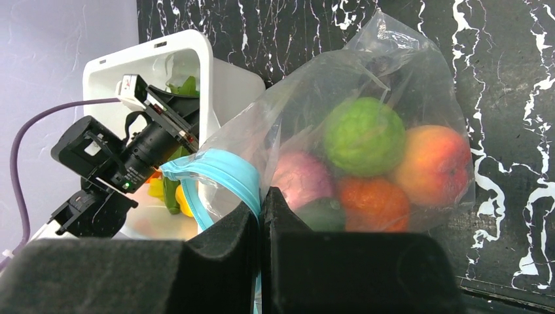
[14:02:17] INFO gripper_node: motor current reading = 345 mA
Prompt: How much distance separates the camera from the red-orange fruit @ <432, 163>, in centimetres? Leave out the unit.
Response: 25.0

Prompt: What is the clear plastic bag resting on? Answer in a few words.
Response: A black surface with white veins

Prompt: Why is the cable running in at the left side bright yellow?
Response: The cable at the left is actually purple, not yellow.

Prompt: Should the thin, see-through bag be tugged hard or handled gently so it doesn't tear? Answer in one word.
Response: Gently

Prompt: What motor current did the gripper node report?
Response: The gripper node reported a motor current of 345 mA.

